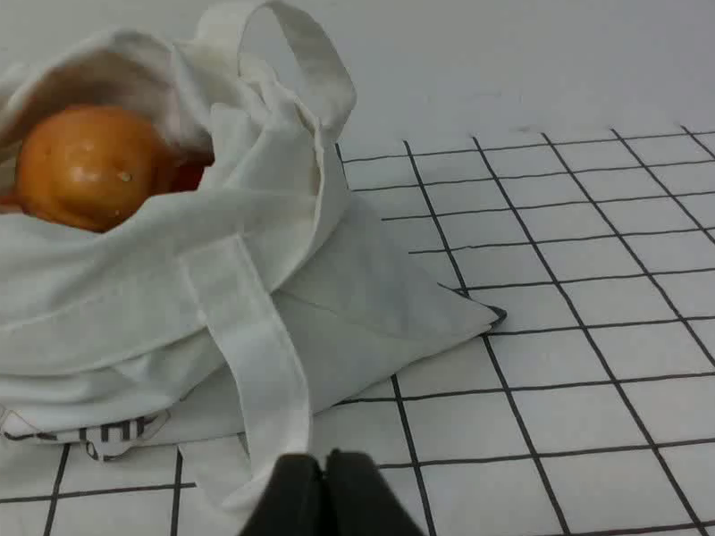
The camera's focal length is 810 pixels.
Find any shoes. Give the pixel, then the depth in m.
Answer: I can't find the shoes in this picture.
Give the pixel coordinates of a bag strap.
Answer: [262, 361]
